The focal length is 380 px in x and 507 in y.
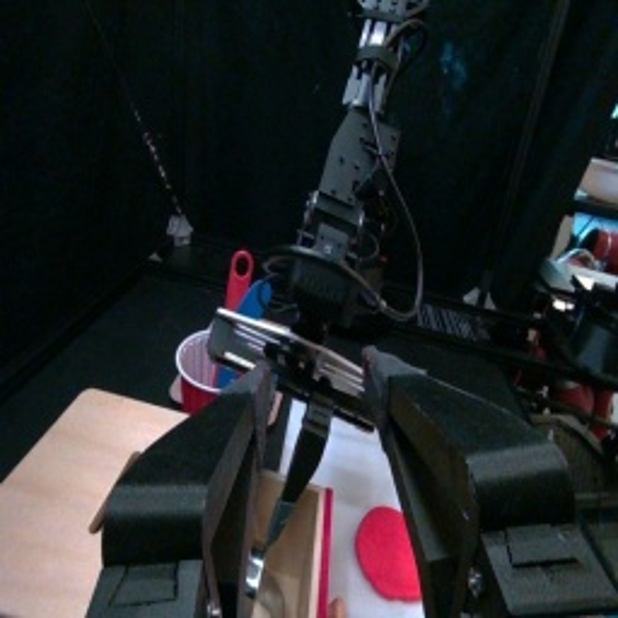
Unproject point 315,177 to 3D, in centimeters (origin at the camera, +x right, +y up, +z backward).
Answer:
(0.8, 22.1, -81.4)

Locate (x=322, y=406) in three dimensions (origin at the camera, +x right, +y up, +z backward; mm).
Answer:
(7, -48, -261)

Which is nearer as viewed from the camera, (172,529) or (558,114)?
(172,529)

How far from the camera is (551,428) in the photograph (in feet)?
2.62

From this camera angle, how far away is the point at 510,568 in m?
0.07

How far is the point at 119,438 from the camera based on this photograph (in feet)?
0.90

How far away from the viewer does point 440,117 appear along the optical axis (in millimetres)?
737

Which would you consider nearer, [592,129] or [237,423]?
[237,423]

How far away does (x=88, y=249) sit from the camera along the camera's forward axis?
561mm

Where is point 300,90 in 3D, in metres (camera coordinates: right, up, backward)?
(-0.022, 0.342, -0.765)

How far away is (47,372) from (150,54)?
17.23 inches

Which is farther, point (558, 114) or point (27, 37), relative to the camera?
point (558, 114)

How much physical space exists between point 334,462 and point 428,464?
0.35 m

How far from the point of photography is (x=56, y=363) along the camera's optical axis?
0.48m

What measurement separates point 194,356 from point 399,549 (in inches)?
9.54

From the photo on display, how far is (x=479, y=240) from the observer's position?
79.8 cm

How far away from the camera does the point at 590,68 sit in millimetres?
644

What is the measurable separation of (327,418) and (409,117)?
0.62 meters

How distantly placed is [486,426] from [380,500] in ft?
1.12

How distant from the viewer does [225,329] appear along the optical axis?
264mm

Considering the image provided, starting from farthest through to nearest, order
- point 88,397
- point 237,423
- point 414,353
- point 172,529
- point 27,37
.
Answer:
point 414,353, point 27,37, point 88,397, point 237,423, point 172,529

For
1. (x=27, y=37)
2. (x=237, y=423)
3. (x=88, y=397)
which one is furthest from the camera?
(x=27, y=37)

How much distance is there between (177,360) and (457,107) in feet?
2.13
